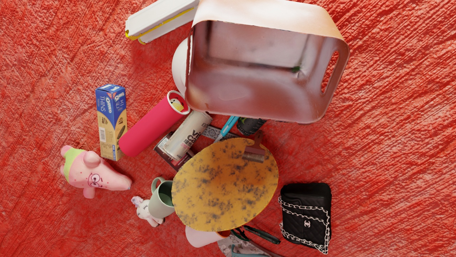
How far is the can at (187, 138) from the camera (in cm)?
79.5
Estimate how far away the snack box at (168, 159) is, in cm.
85.7
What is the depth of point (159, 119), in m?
0.815
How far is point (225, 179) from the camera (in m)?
0.724
